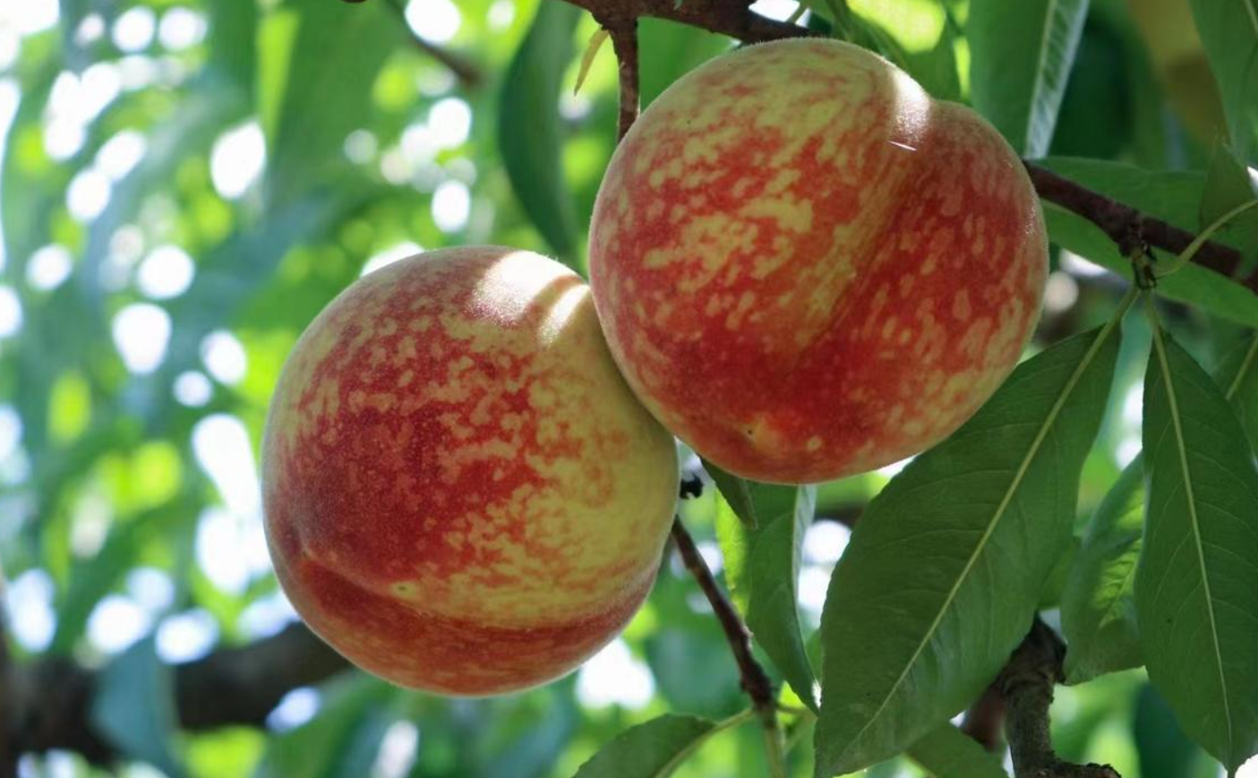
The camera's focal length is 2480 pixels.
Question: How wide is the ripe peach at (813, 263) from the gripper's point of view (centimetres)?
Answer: 6.6

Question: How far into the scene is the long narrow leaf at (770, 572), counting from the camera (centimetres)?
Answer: 42.0

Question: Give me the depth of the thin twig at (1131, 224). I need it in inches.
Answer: 15.4

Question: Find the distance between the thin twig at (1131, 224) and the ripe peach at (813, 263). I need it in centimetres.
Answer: 6.3

